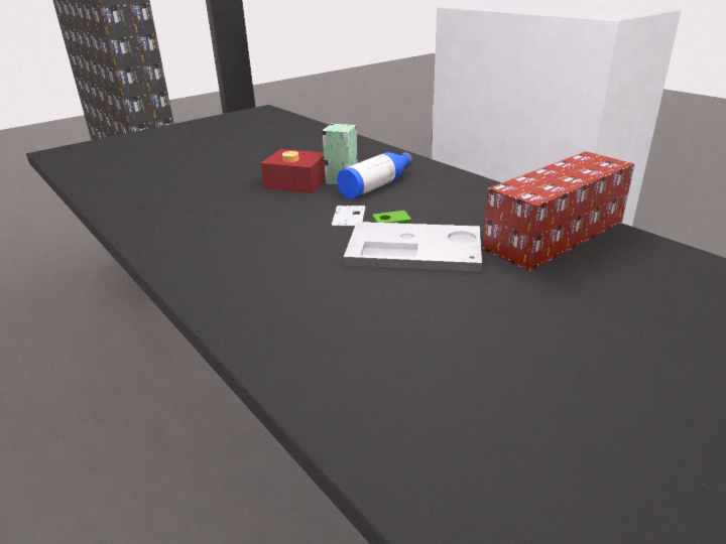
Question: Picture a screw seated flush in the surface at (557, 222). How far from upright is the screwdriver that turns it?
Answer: 90°

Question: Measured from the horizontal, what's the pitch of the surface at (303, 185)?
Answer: 90°

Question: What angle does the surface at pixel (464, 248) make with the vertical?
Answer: 84°

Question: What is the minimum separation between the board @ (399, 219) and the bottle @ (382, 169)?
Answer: 9 centimeters

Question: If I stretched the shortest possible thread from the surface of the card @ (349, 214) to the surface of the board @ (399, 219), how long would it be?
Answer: 2 centimeters

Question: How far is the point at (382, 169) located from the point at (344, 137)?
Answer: 10 centimeters

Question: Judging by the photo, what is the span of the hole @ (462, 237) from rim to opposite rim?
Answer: 5 centimeters

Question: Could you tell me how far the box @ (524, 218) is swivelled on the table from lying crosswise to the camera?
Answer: 38°

